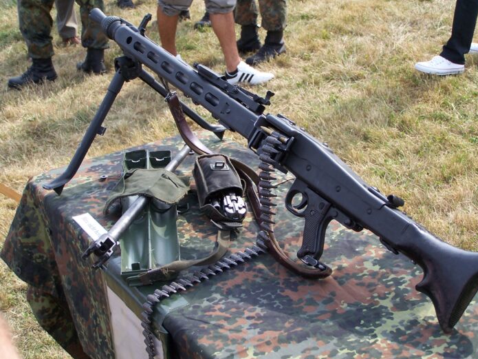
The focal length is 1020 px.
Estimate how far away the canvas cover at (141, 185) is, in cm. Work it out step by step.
Opposite edges: (106, 201), (189, 189)
Physical span across the view ≈ 17.9 cm
Span in the image = sqrt((189 - 106)^2 + (201 - 189)^2) = 84 px
Depth = focal length * physical span / span in the image = 1020 * 17.9 / 84 = 217.4 cm
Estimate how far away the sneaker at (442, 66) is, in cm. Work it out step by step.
Opposite edges: (415, 64), (464, 70)
Physical span across the view ≈ 28.1 cm
Span in the image = sqrt((464 - 415)^2 + (70 - 64)^2) = 49 px
Depth = focal length * physical span / span in the image = 1020 * 28.1 / 49 = 584.9 cm
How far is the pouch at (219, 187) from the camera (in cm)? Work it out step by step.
Opposite edges: (212, 154), (227, 229)
Physical span across the view ≈ 16.8 cm
Span in the image = sqrt((227 - 212)^2 + (229 - 154)^2) = 76 px
Depth = focal length * physical span / span in the image = 1020 * 16.8 / 76 = 225.5 cm
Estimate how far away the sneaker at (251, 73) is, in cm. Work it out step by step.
Opposite edges: (224, 75), (274, 76)
Physical span across the view ≈ 27.4 cm
Span in the image = sqrt((274 - 224)^2 + (76 - 75)^2) = 50 px
Depth = focal length * physical span / span in the image = 1020 * 27.4 / 50 = 559.0 cm
